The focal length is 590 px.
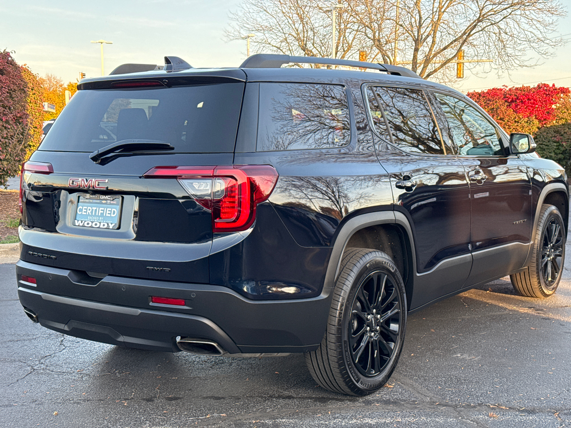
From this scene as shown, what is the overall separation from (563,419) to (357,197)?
1.58 meters

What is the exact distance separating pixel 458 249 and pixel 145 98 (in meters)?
2.33

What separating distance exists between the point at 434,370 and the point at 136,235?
2.10 meters

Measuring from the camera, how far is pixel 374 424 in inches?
119

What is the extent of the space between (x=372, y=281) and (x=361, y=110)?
1.03m

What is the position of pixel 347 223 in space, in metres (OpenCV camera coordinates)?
(0.32, 0.05, 3.10)

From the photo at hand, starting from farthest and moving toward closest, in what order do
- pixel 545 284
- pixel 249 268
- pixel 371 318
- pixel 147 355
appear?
pixel 545 284
pixel 147 355
pixel 371 318
pixel 249 268

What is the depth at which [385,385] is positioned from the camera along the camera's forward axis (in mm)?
3553

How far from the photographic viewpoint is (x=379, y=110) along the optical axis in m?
3.69

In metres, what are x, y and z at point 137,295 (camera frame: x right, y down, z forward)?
(-0.71, 0.39, 2.83)

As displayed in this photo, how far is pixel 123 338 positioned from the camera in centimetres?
299

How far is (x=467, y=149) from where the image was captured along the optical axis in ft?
14.6

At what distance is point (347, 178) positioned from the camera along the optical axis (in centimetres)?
317

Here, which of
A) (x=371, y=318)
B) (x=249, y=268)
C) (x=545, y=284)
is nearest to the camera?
(x=249, y=268)

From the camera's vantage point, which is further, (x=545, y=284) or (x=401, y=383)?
(x=545, y=284)

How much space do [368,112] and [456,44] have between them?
80.7 feet

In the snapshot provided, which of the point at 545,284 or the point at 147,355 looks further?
the point at 545,284

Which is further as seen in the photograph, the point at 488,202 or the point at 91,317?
the point at 488,202

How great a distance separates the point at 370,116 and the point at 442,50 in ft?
79.7

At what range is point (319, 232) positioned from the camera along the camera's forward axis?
9.72 feet

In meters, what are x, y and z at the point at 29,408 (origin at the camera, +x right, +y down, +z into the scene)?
(-1.40, 1.06, 3.21)

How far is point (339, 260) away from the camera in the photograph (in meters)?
3.07

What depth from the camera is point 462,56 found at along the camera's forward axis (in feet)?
84.9
